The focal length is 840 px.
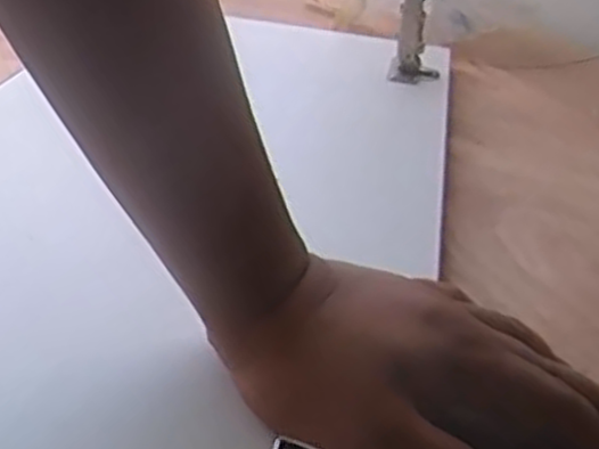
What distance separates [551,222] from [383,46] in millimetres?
245

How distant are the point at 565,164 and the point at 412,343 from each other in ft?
1.163

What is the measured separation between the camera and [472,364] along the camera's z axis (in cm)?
31.0

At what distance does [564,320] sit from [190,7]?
10.12 inches

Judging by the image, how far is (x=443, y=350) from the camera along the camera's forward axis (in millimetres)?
306

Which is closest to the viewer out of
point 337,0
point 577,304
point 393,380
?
point 393,380

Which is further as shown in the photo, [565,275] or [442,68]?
[442,68]

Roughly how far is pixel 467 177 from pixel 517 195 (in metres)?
0.042

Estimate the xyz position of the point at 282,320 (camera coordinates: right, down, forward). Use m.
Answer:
(-0.006, 0.034, 0.303)

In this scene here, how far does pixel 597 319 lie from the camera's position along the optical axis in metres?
0.443

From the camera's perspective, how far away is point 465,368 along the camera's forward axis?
1.009ft

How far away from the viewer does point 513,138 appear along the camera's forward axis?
65.2 centimetres

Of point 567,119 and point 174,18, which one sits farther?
point 567,119

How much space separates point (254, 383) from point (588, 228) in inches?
11.86

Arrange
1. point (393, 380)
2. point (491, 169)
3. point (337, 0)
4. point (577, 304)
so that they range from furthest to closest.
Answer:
point (337, 0) → point (491, 169) → point (577, 304) → point (393, 380)

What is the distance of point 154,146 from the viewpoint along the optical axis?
311 mm

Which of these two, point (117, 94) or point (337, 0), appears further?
point (337, 0)

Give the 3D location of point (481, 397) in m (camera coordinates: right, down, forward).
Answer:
(0.064, 0.061, 0.310)

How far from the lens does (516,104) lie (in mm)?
719

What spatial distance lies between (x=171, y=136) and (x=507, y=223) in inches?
10.91

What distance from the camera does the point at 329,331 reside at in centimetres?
29.7

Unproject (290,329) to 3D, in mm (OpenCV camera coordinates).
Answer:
(-3, 37, 300)

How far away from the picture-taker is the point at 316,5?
3.020 feet
